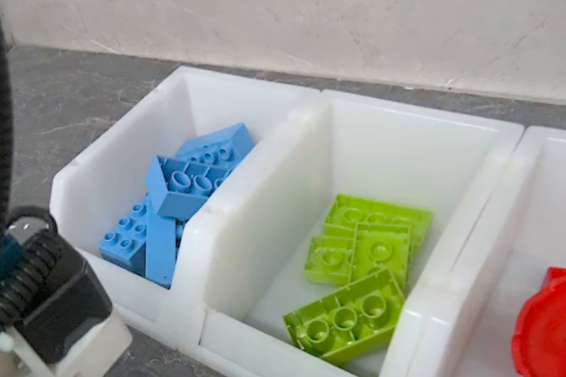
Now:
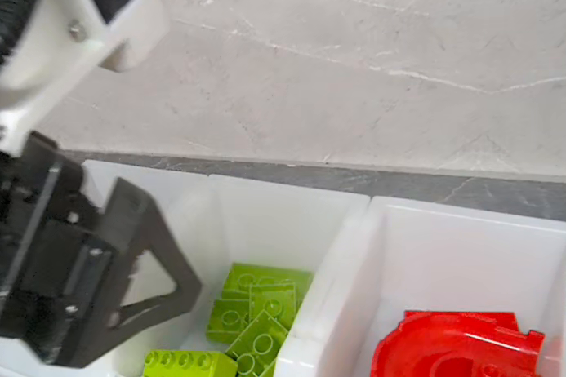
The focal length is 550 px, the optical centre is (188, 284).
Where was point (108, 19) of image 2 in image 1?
moved
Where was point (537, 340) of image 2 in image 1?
out of view
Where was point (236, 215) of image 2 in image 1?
[349, 140]
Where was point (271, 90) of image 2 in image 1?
out of view
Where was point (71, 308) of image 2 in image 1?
moved
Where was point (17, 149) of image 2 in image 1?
moved
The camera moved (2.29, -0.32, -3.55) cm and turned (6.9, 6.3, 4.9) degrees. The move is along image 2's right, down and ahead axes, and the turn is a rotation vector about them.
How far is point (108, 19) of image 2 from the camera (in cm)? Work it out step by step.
Same point in image 1: it moved, so can't triangulate
Depth by eye ≈ 20.1 cm
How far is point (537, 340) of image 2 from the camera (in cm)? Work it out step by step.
Same point in image 1: out of view, so can't triangulate
Depth by eye ≈ 29.4 cm
